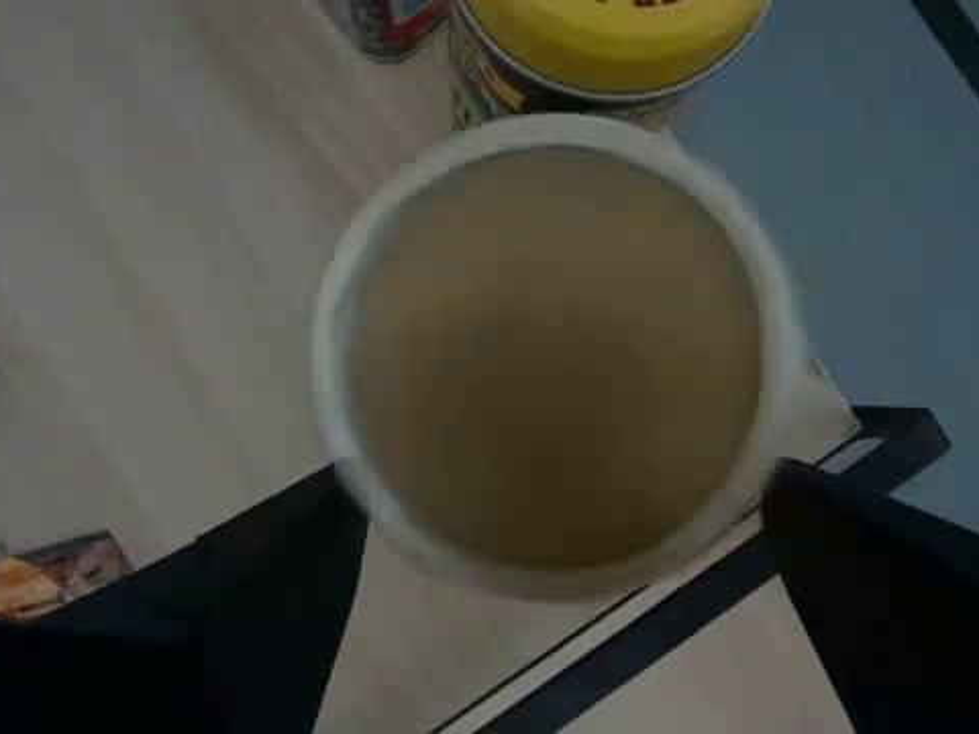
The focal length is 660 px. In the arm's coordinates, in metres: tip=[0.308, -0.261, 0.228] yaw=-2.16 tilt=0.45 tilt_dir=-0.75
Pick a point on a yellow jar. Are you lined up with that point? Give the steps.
Yellow jar: at (600, 58)
Spot straight below the gripper: (568, 481)
Gap right in the picture ≈ 0.000 m
Gap up in the picture ≈ 0.059 m
Picture right, in the arm's axes = (cos(yaw), sin(yaw)) = (cos(-2.16), sin(-2.16)) = (-0.556, -0.831)
Picture up, in the arm's axes = (-sin(yaw), cos(yaw)) = (0.831, -0.556)
Move = gap right × picture right + gap up × picture up = 0.000 × (-0.556, -0.831) + 0.059 × (0.831, -0.556) = (0.049, -0.033) m
New position = tip + move = (0.308, -0.261) + (0.049, -0.033) = (0.357, -0.294) m
Distance to move = √(0.049² + (-0.033)²) = 0.059 m
Lined up (within 0.02 m)? 0.059 ≥ 0.02, so no
